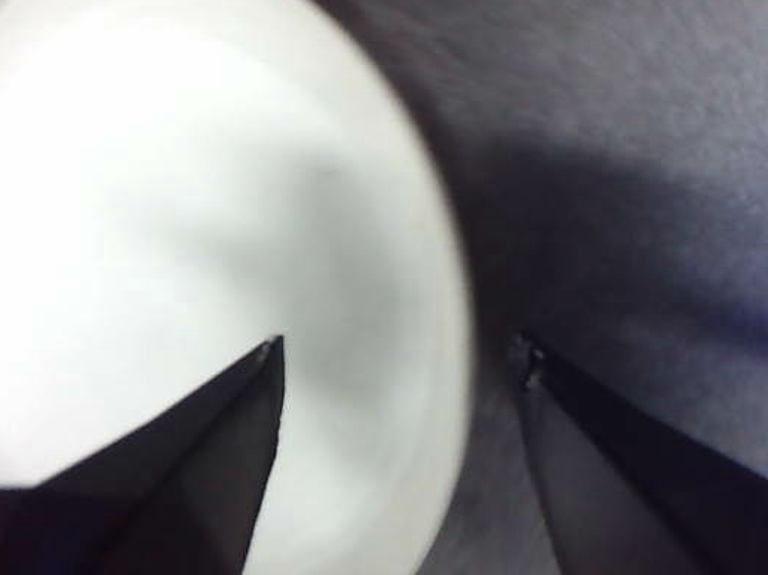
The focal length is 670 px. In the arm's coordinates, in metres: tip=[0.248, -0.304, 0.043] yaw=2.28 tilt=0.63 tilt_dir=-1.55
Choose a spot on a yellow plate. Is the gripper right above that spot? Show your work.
Yellow plate: at (183, 191)
Spot straight below the gripper: (460, 337)
Error right in the picture ≈ -0.084 m
Error up in the picture ≈ 0.037 m
Picture right, in the arm's axes = (cos(yaw), sin(yaw)) = (cos(2.28), sin(2.28)) = (-0.651, 0.759)
Picture up, in the arm's axes = (-sin(yaw), cos(yaw)) = (-0.759, -0.651)
Move = error right * picture right + error up * picture up = -0.084 * (-0.651, 0.759) + 0.037 * (-0.759, -0.651) = (0.027, -0.088) m
Target = tip + move = (0.248, -0.304) + (0.027, -0.088) = (0.275, -0.392) m
Length of the move = sqrt(0.027^2 + (-0.088)^2) = 0.092 m
Lined up (within 0.02 m)? 0.092 >= 0.02, so no
